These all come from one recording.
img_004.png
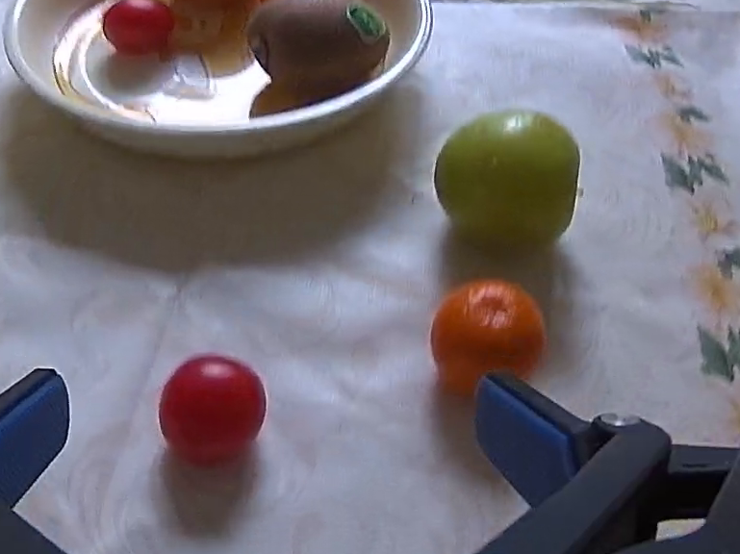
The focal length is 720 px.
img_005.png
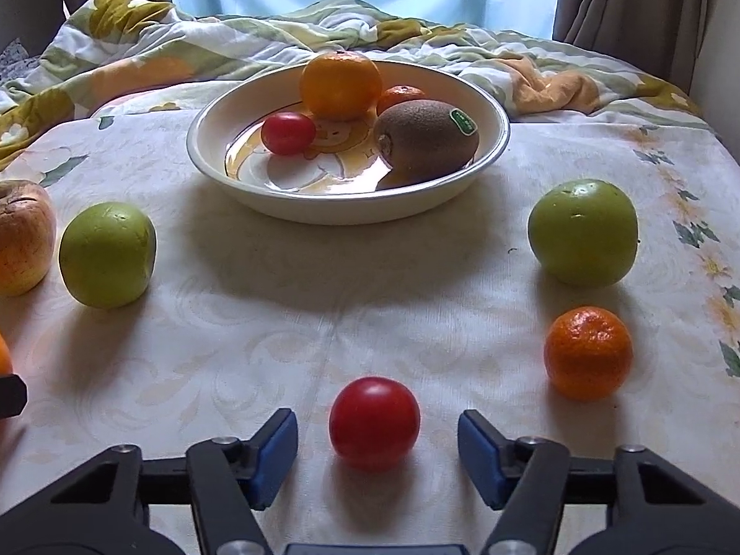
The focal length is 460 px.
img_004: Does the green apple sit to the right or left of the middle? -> right
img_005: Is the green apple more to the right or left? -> right
